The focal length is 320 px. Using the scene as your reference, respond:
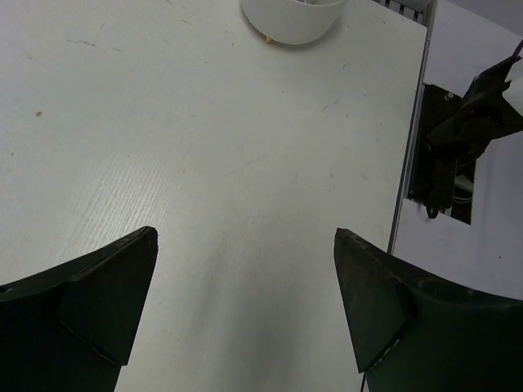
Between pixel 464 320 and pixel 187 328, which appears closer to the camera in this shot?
pixel 464 320

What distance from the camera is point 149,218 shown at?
0.381 m

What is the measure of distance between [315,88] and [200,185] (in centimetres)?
22.6

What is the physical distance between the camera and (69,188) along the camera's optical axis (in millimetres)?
367

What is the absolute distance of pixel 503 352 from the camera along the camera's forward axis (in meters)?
0.051

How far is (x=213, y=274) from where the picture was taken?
385mm

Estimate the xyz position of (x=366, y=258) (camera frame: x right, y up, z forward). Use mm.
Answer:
(36, -19, 104)

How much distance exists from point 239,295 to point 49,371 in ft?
1.057

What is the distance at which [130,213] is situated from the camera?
37.7cm

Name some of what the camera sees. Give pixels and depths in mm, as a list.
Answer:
- cup (293, 18): 407 mm

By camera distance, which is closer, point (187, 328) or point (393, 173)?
point (187, 328)

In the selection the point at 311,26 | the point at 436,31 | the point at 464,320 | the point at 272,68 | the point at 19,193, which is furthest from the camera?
the point at 436,31

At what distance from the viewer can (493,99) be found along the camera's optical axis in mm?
367

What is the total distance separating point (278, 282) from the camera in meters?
0.402

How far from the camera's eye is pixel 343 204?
1.463ft

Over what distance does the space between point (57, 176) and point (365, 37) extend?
19.50 inches

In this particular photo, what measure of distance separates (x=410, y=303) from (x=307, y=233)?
1.155ft

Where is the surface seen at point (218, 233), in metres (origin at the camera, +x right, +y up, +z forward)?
(-0.045, -0.043, 0.397)
